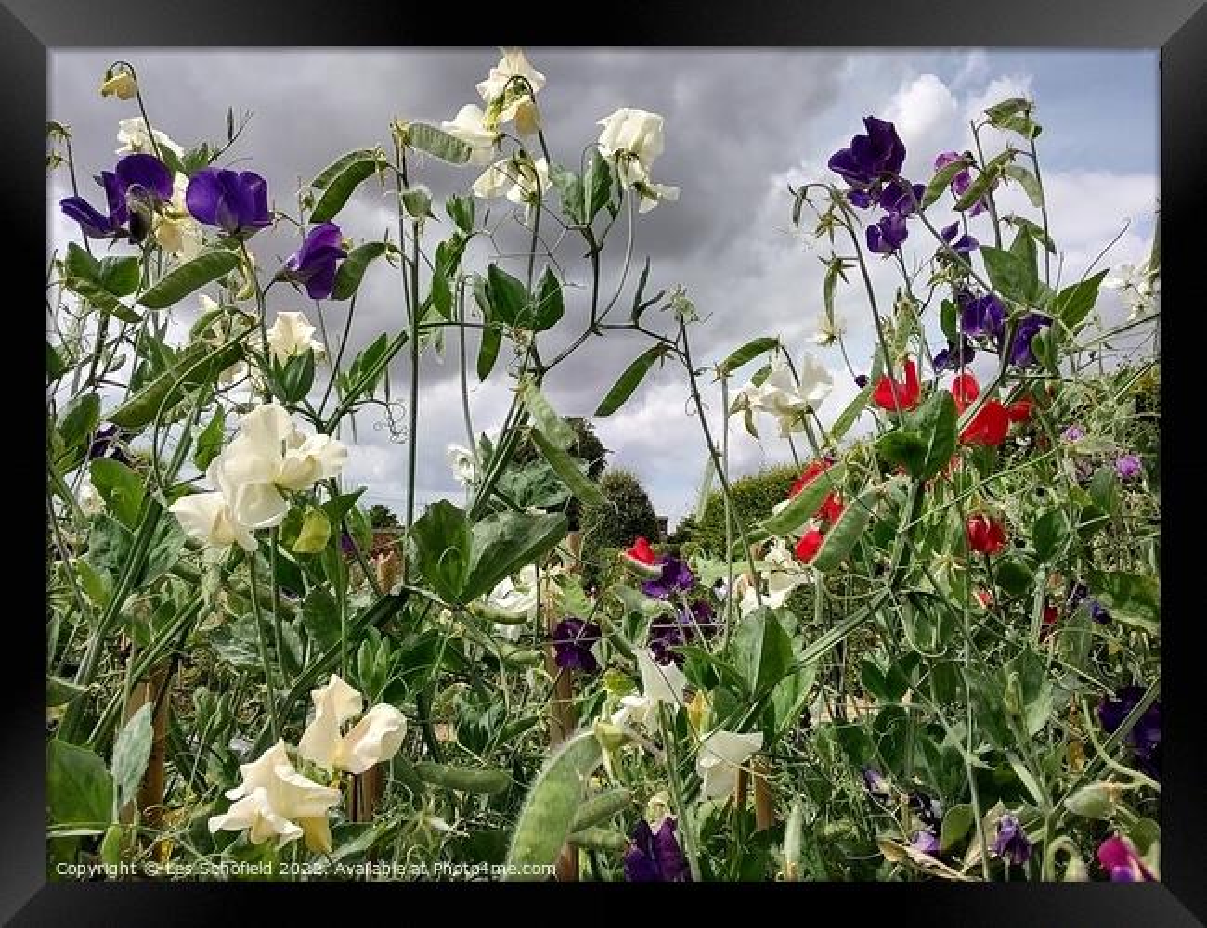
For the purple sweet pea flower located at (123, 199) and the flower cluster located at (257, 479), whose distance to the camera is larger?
purple sweet pea flower

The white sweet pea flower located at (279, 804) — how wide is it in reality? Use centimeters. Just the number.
3.7

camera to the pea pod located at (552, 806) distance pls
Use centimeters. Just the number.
56.6

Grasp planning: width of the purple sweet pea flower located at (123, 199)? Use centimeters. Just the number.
4.4

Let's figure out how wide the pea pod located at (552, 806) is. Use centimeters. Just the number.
1.8

